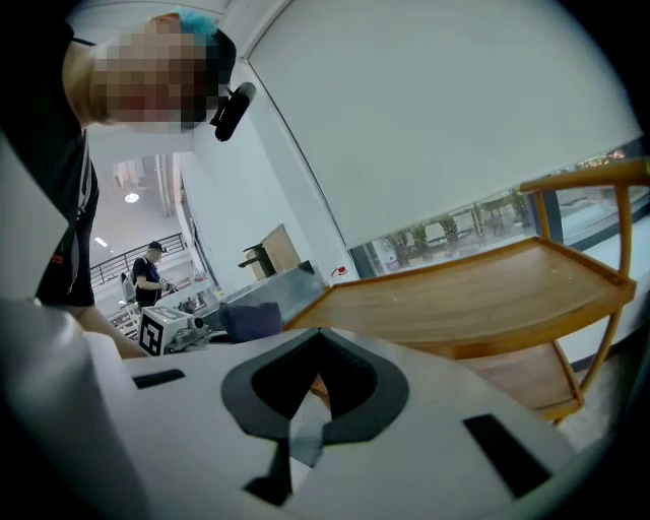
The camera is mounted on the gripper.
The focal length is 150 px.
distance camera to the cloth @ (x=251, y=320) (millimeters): 175
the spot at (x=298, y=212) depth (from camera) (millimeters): 650
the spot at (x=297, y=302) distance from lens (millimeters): 526
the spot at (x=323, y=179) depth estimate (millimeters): 739
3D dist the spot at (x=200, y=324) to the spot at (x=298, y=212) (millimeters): 549
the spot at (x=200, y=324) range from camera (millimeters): 199
